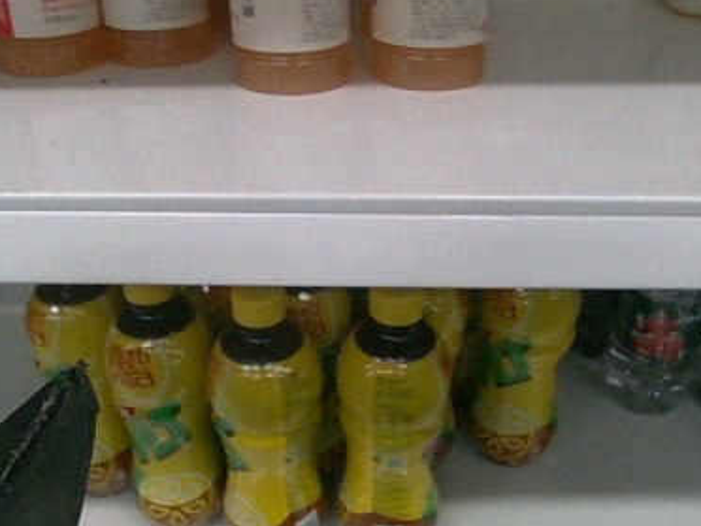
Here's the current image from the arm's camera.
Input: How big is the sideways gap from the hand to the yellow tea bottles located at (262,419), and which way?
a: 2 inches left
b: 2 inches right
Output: a
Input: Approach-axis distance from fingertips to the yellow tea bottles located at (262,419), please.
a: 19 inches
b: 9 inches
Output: b
